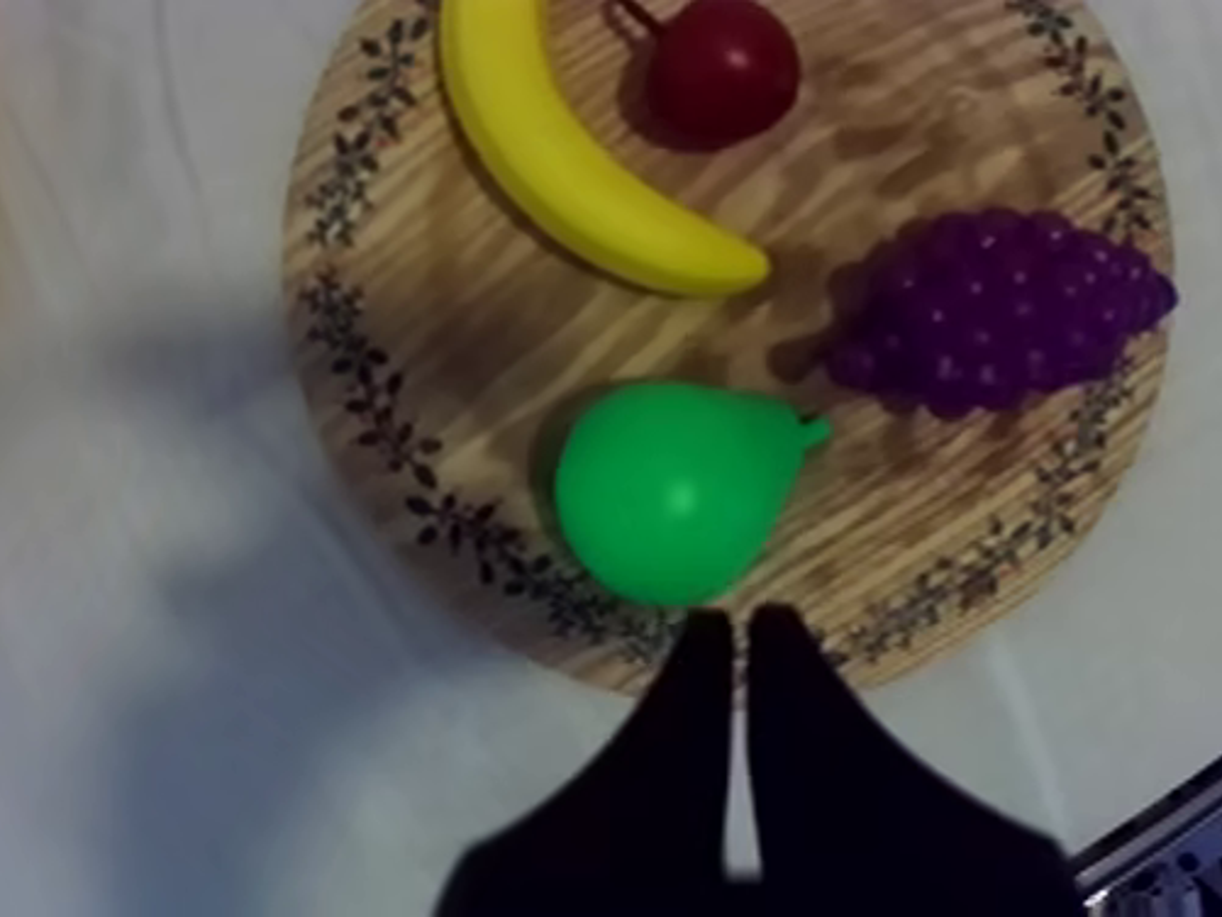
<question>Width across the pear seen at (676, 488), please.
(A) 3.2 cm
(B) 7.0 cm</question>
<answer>(B) 7.0 cm</answer>
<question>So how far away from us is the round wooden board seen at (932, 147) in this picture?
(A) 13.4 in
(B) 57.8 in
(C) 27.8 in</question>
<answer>(A) 13.4 in</answer>
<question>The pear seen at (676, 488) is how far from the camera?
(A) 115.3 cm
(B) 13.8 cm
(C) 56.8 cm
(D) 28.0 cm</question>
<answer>(D) 28.0 cm</answer>
